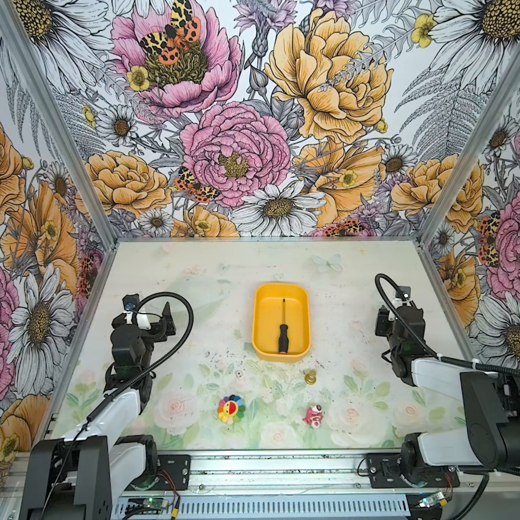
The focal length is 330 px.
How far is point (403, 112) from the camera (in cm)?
91.8
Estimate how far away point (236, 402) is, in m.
0.84
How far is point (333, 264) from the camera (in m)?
1.17
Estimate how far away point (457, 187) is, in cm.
107.5
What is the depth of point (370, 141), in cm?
98.9
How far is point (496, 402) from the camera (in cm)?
46.0
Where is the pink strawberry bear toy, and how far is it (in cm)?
(314, 416), 79.4 cm
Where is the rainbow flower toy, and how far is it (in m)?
(231, 408), 0.829 m
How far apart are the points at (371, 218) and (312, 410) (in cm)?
73.4
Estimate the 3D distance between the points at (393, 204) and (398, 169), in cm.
14.7
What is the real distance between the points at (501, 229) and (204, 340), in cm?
88.5
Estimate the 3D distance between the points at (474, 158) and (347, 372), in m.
0.74
